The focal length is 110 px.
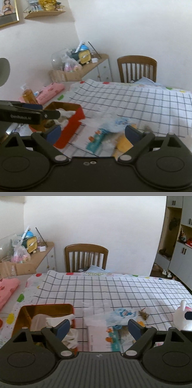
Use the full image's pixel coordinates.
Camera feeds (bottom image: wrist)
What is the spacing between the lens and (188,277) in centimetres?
172.6

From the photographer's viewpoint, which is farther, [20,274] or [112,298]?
[20,274]

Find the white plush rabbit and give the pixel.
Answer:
(183, 318)

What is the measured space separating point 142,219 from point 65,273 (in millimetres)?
1079

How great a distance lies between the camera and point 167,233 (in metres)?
2.345

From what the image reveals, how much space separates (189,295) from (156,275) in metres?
2.009

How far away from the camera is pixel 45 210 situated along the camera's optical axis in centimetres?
82.2

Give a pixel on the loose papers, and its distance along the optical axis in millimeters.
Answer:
[100,338], 293 millimeters

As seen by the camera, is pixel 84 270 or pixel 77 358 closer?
pixel 77 358

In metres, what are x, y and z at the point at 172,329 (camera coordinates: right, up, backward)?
(0.073, -0.036, -0.083)

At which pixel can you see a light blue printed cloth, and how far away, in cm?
[120, 313], 37.6 cm

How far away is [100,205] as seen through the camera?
87.9cm

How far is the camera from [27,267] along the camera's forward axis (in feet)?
1.878

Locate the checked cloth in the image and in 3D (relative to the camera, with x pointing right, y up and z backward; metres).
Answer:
(130, 290), at (0.164, 0.006, -0.521)

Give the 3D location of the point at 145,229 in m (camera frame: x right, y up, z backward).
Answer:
(0.585, 0.746, -1.068)

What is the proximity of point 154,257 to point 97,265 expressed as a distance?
818 mm

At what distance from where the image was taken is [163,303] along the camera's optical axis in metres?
0.456

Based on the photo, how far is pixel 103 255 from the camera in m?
1.127

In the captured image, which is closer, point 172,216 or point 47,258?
point 47,258

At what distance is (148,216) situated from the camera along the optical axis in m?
0.961

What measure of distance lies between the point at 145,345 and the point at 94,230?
119.8 centimetres
